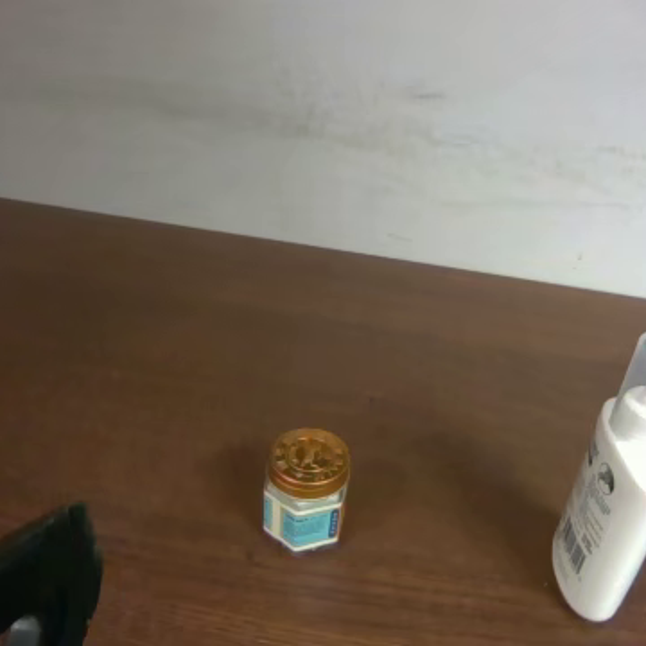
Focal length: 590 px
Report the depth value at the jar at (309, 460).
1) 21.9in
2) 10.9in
2) 10.9in
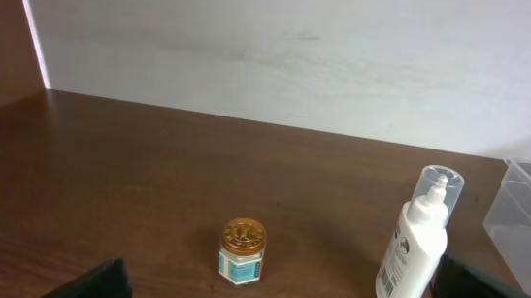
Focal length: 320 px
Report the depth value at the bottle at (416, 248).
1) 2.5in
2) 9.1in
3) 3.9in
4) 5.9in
2) 9.1in
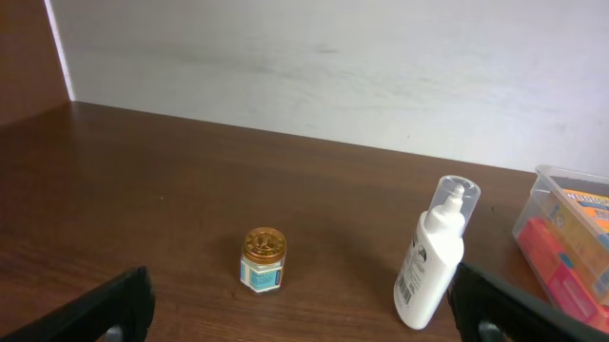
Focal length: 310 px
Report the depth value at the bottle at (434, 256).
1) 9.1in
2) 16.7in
1) 9.1in
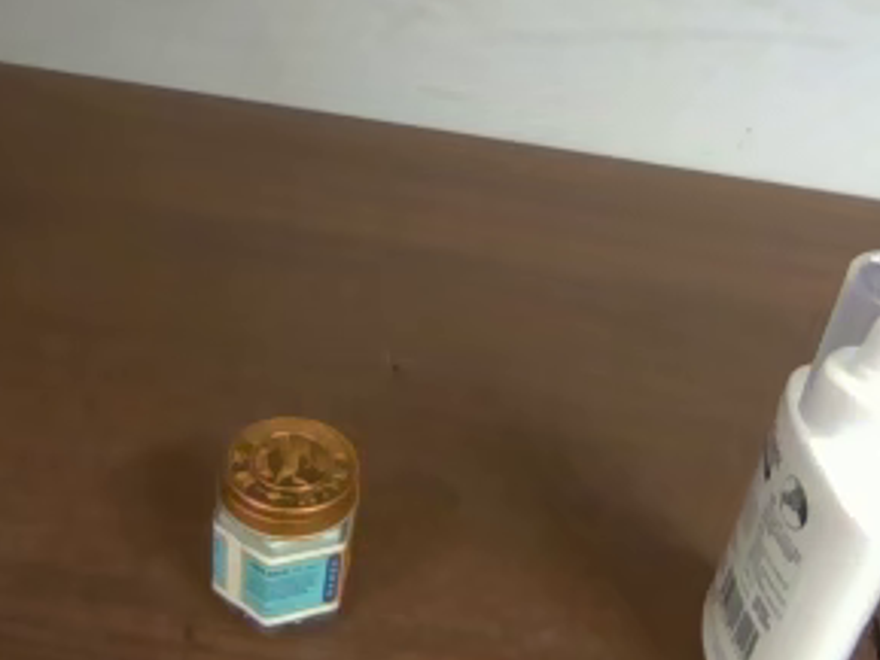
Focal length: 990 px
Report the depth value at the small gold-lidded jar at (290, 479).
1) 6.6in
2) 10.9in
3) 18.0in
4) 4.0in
2) 10.9in
